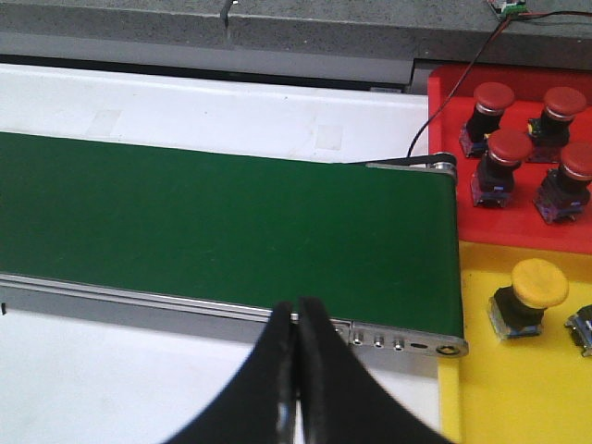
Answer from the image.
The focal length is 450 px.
Which side edge of the image, right or left, would the yellow tray at <519, 390> reach if pushed sideways along the longest route out? -> Left.
Pushed sideways the long way to the frame's border, which border does the red tray at <519, 226> hit, left or right? -> Left.
